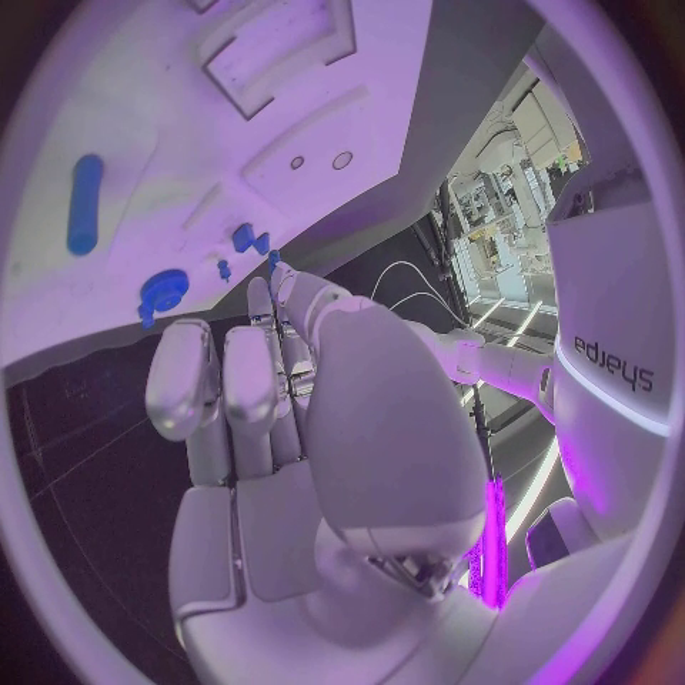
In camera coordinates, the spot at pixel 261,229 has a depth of 8.0in.
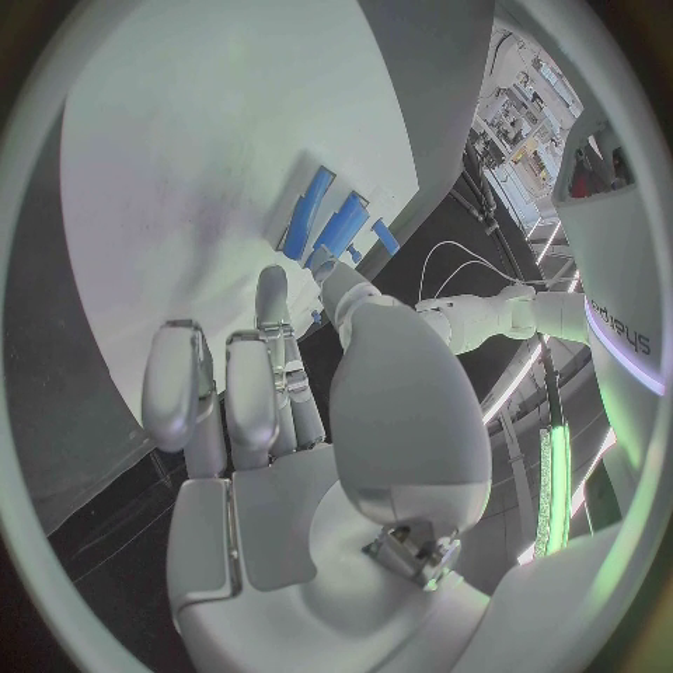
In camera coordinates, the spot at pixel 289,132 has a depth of 2.9in.
